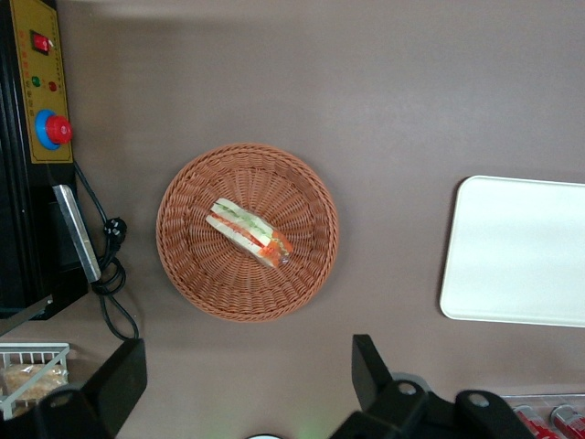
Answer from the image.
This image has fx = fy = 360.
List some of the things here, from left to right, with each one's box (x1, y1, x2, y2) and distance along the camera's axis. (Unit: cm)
1. white wire basket: [0, 343, 70, 420]; 65.2 cm
2. black machine: [0, 0, 89, 318]; 50.7 cm
3. plastic-wrapped bread: [2, 364, 68, 401]; 61.9 cm
4. brown wicker basket: [157, 144, 338, 322]; 61.8 cm
5. wrapped sandwich: [206, 198, 292, 267]; 57.5 cm
6. white rectangular tray: [440, 176, 585, 327]; 64.0 cm

